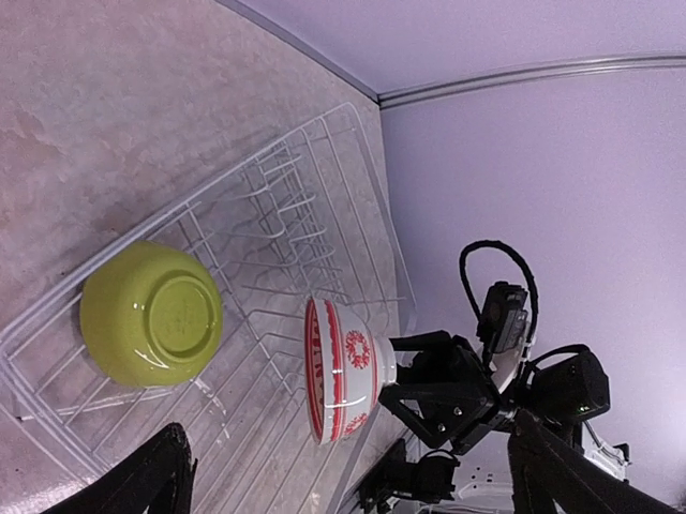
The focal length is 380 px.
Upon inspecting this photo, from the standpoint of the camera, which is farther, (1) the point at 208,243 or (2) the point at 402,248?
(2) the point at 402,248

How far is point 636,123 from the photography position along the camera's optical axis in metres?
0.576

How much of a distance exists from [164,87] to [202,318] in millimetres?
224

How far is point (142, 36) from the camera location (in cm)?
27.9

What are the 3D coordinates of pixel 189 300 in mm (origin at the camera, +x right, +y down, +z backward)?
(-104, 29, -240)

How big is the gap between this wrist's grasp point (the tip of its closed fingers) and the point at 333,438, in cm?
16.2

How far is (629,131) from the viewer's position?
0.585m

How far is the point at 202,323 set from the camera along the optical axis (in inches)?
9.87

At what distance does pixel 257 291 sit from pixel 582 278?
62.1cm

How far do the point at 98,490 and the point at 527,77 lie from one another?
2.860 feet

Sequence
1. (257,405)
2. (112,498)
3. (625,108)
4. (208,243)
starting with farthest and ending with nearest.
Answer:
1. (625,108)
2. (257,405)
3. (208,243)
4. (112,498)

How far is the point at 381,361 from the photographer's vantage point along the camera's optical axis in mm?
258

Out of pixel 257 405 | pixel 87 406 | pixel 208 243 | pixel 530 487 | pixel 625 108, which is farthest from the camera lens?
pixel 625 108

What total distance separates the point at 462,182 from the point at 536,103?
242 millimetres

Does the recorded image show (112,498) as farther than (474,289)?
No

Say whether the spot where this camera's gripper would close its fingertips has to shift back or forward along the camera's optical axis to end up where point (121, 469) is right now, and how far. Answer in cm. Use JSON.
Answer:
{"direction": "back", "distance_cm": 2.9}

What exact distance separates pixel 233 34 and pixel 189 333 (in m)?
0.355

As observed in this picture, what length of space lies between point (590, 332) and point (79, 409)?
2.685ft

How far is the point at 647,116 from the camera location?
0.560 metres

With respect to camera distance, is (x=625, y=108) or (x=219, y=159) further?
(x=625, y=108)

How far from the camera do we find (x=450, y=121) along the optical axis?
2.557ft

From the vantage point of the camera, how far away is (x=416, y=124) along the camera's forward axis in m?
0.818

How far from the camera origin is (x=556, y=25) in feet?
1.594

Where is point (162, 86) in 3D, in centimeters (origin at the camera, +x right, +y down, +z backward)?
(-17.2, -16.2, -30.5)

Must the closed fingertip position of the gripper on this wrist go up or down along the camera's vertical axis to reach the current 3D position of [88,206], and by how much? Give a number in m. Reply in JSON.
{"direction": "up", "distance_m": 0.090}

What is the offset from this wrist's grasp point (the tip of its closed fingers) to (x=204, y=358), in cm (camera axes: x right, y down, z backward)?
(-10.0, 2.0, -15.5)

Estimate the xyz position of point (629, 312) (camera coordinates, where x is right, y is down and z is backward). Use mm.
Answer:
(572, 109, -604)
